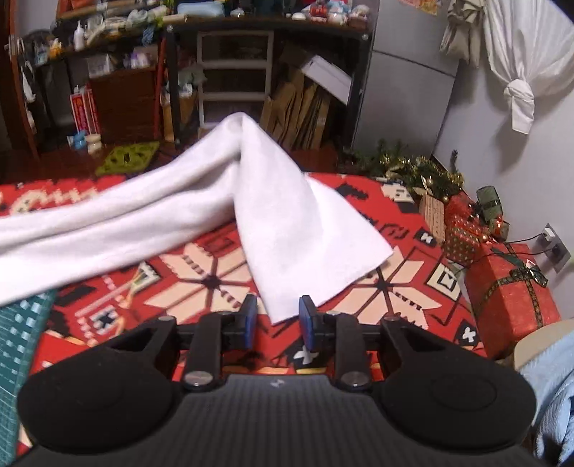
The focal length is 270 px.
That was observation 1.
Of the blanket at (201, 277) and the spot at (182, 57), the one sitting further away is the spot at (182, 57).
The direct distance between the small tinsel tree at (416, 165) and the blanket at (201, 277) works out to 129 cm.
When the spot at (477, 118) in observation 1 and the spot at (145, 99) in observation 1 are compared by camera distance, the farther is the spot at (145, 99) in observation 1.
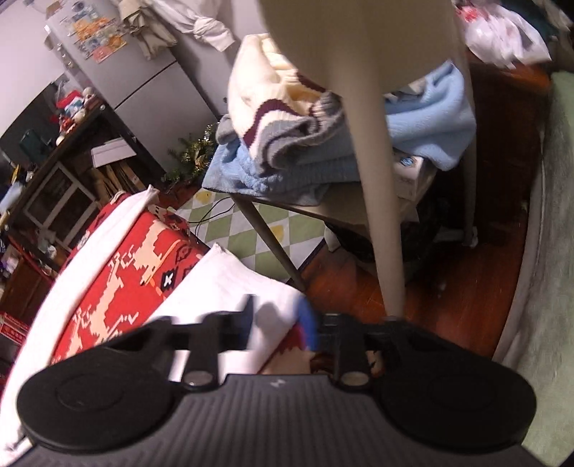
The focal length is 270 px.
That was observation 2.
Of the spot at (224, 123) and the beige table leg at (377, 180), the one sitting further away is the spot at (224, 123).
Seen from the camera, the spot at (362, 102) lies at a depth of 13 cm.
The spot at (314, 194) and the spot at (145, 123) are 148 cm apart.
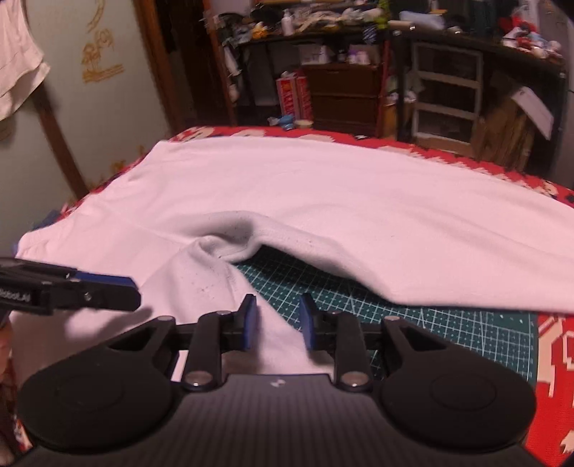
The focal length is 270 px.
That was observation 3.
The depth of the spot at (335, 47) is 138 cm.
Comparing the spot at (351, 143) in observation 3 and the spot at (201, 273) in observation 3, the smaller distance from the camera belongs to the spot at (201, 273) in observation 3.
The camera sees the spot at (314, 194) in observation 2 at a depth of 29 cm.
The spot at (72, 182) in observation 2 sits 142 cm from the camera.
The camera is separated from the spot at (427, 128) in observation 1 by 122 cm.
